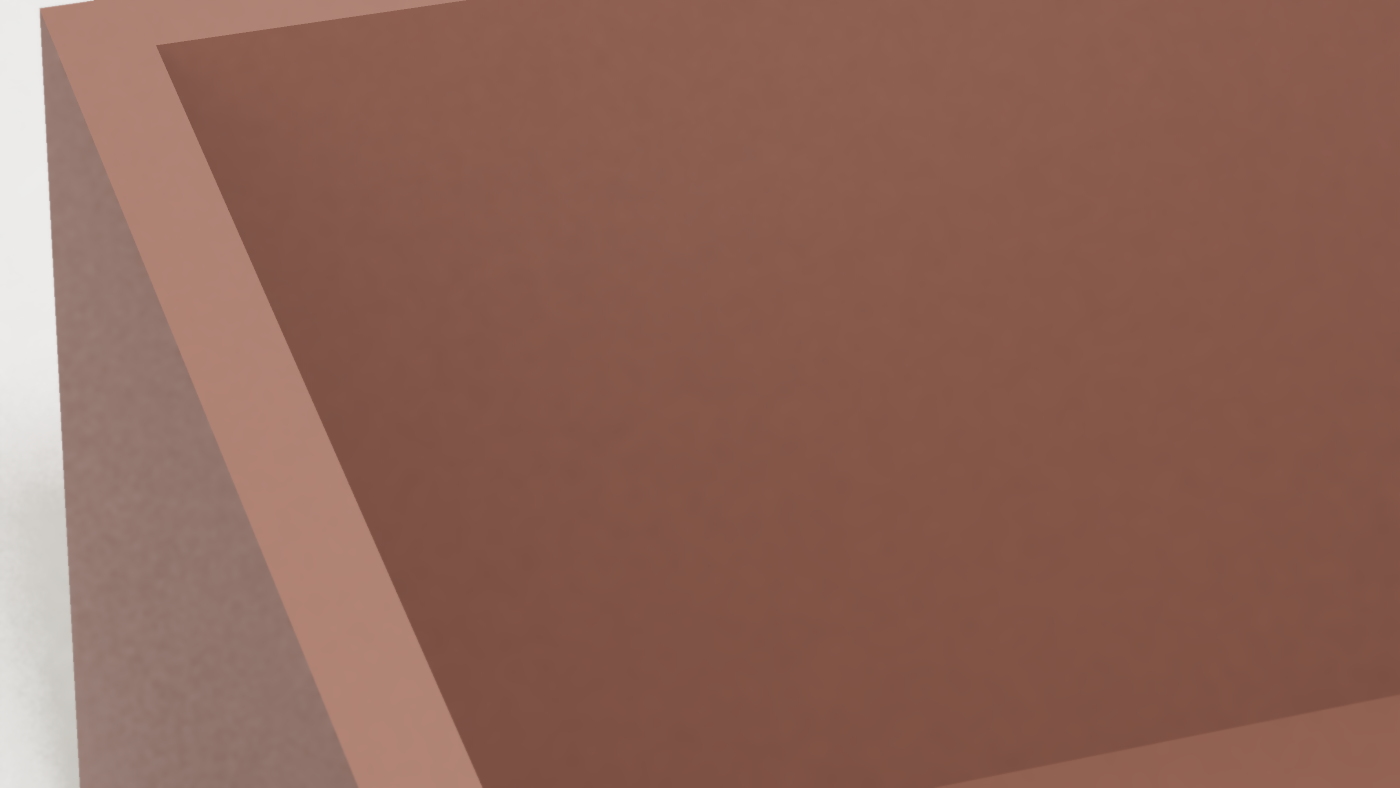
**Question:** Tell me the distance between the camera and the point at (53, 420).
**Answer:** 59.3 cm

**Question:** is the point at (619, 334) closer than 20 cm to the camera
Write 1 for yes and 0 for no.
**Answer:** 0

**Question:** From the camera, how far is the point at (689, 524)?
**Answer:** 50.3 cm

**Question:** At what distance from the camera does the point at (402, 564) appear?
**Answer:** 49.4 cm

